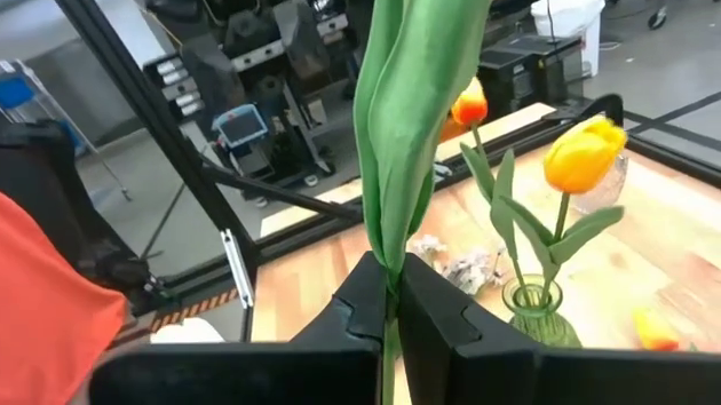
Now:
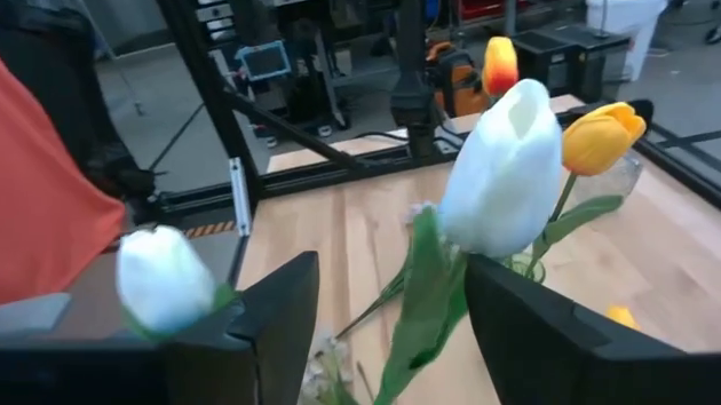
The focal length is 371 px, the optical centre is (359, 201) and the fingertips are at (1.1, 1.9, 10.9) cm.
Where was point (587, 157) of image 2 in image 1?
[576, 176]
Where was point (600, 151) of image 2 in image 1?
[587, 168]
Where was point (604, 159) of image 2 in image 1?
[594, 175]
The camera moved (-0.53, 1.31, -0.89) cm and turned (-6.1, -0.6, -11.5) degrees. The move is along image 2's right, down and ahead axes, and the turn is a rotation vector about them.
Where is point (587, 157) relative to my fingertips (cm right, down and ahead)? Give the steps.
Same point in image 1: (576, 176)
Lens distortion: small
Corrected for the turn = (576, 176) rotated by (6.1, 0.6, 11.5) degrees = (587, 181)
Disparity in y = 181 - 157 = 24 px
Pixels from centre = 181 - 201 = -20 px
Depth = (focal length * move down - pixels from centre * move ahead) / disparity = (371 * 1.31 - (-20) * (-0.89)) / 24 = (486.01 - 17.8) / 24 = 468.21 / 24 = 19.5 cm
Right of the camera = (x - centre x) * depth / focal length = (587 - 359) * 19.5 / 371 = 12.0 cm
Down from the camera = (y - centre y) * depth / focal length = (157 - 201) * 19.5 / 371 = -2.3 cm
Offset = (right, down, depth) - fingertips = (12.0, -2.3, 19.5) - (1.1, 1.9, 10.9) = (10.9, -4.2, 8.6) cm
Between the fingers? no
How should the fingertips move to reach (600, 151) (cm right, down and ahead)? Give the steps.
Same point in image 1: (587, 168)
Lens distortion: small
Corrected for the turn = (587, 168) rotated by (6.1, 0.6, 11.5) degrees = (600, 175)
Disparity in y = 175 - 151 = 24 px
Pixels from centre = 175 - 201 = -26 px
Depth = (focal length * move down - pixels from centre * move ahead) / disparity = (371 * 1.31 - (-26) * (-0.89)) / 24 = (486.01 - 23.14) / 24 = 462.87 / 24 = 19.3 cm
Right of the camera ≈ 12.7 cm
Down from the camera ≈ -2.7 cm
Offset = (right, down, depth) - fingertips = (12.7, -2.7, 19.3) - (1.1, 1.9, 10.9) = (11.6, -4.6, 8.4) cm
Between the fingers? no
